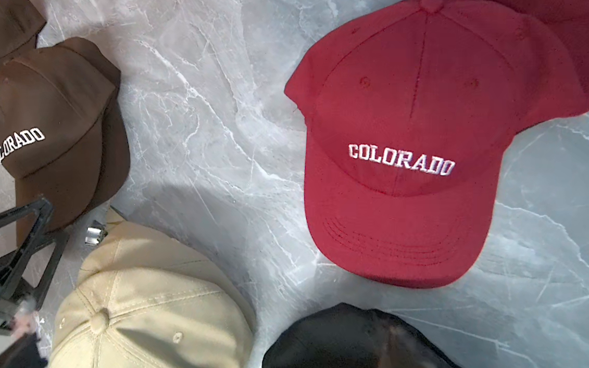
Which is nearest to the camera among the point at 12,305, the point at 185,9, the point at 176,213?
the point at 12,305

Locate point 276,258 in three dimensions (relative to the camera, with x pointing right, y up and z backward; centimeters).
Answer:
(-2.3, -7.2, -38.2)

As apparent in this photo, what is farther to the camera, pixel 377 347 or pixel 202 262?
pixel 202 262

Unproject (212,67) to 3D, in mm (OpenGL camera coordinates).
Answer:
(-108, 142, -438)

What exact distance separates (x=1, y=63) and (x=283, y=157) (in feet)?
1.603

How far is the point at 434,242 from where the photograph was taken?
34.4cm

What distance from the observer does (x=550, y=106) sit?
0.331m

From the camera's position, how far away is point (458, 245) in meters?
0.349

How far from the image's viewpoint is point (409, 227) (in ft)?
1.122

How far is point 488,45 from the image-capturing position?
0.936ft

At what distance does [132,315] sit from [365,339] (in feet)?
0.594

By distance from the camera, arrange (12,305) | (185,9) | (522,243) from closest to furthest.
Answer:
1. (12,305)
2. (522,243)
3. (185,9)

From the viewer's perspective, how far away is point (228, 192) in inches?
15.88

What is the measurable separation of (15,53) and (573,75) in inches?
27.41

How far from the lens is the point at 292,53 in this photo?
425mm

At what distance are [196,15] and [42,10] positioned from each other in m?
0.316

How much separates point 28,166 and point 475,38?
474 mm

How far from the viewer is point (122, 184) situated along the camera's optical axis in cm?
42.1

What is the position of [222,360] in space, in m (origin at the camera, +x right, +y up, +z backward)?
(-0.066, -0.146, -0.317)

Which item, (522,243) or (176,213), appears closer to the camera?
(522,243)

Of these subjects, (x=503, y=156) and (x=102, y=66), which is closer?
(x=503, y=156)

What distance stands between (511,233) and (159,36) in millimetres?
453

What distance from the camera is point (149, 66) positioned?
0.454 meters
